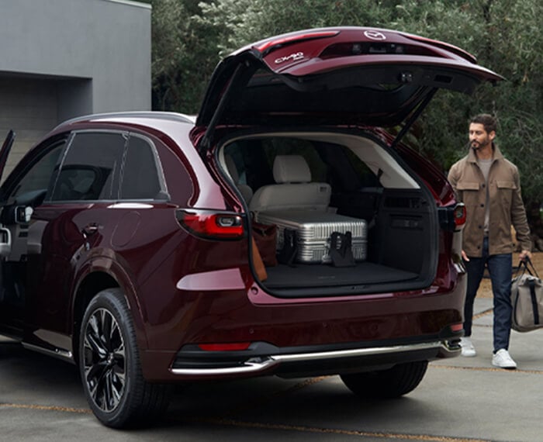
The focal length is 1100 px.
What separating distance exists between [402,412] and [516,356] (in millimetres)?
2314

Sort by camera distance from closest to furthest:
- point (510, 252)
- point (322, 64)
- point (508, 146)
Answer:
point (322, 64)
point (510, 252)
point (508, 146)

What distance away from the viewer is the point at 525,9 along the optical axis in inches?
561

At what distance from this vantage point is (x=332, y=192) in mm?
7105

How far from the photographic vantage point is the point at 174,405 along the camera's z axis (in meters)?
6.68

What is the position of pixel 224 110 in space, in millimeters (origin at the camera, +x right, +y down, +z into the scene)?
(-251, -592, 5871)

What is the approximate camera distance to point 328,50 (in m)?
5.46

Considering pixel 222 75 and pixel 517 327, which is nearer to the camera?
pixel 222 75

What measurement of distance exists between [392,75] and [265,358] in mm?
1601

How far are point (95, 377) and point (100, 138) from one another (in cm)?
146

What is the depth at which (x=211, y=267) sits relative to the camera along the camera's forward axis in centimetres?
550

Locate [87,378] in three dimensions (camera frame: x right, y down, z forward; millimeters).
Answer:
(-1048, 893, 6238)

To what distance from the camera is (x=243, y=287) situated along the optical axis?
551 cm

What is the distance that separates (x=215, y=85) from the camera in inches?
226

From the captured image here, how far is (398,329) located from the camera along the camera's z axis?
5898 millimetres

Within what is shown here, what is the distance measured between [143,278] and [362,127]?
176 centimetres

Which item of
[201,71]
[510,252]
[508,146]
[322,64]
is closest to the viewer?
[322,64]

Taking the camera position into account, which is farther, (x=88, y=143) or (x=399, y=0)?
(x=399, y=0)

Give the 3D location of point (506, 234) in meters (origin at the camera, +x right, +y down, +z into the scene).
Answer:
(1.74, 0.10, 8.09)

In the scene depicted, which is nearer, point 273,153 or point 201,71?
point 273,153

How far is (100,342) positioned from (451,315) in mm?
1979

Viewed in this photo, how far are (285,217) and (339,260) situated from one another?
0.49m

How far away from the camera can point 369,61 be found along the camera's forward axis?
5.47 metres
